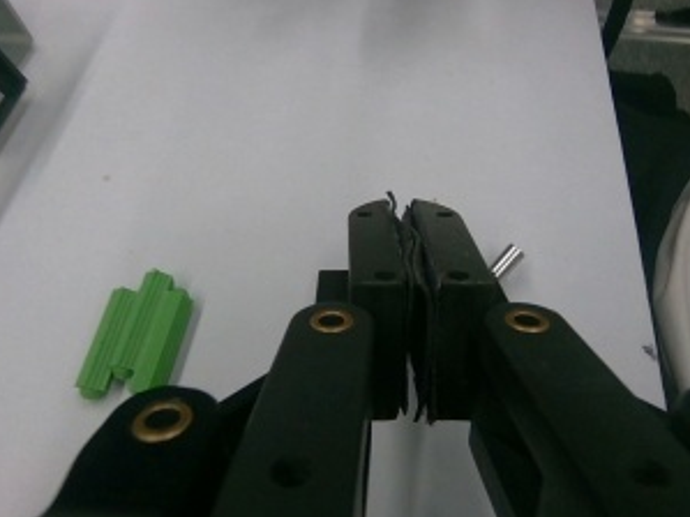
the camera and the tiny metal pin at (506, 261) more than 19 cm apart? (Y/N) N
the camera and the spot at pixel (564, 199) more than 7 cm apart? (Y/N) Y
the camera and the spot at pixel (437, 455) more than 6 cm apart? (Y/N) Y
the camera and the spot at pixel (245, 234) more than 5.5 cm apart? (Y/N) Y
